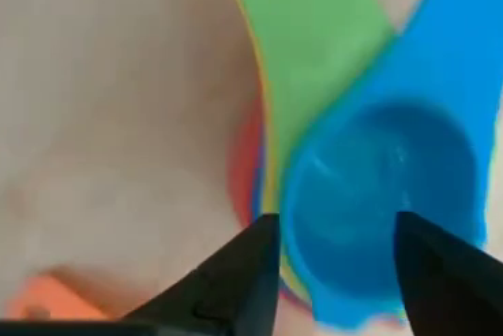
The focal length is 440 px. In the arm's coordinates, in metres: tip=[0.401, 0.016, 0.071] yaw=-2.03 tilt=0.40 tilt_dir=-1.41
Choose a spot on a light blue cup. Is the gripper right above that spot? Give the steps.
Light blue cup: at (390, 174)
Where the gripper would land: (307, 209)
Error right in the image ≈ 0.028 m
Error up in the image ≈ 0.008 m
Image right, in the arm's axes = (cos(yaw), sin(yaw)) = (cos(-2.03), sin(-2.03)) = (-0.443, -0.896)
Image up, in the arm's axes = (-sin(yaw), cos(yaw)) = (0.896, -0.443)
Move = error right × image right + error up × image up = 0.028 × (-0.443, -0.896) + 0.008 × (0.896, -0.443) = (-0.005, -0.029) m
Target = tip + move = (0.401, 0.016) + (-0.005, -0.029) = (0.396, -0.013) m
Length of the move = √((-0.005)² + (-0.029)²) = 0.029 m
Lined up (within 0.02 m)? 0.029 ≥ 0.02, so no
